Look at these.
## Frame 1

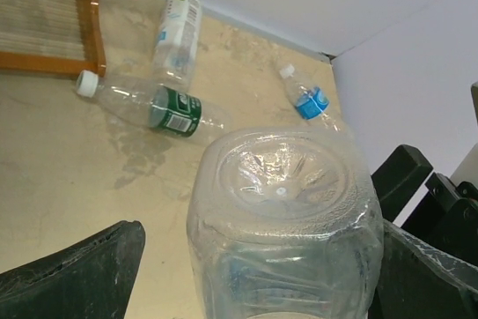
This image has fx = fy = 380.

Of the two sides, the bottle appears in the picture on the left.
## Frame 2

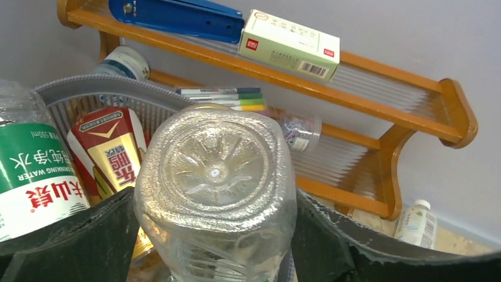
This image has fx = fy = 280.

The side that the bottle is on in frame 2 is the right.
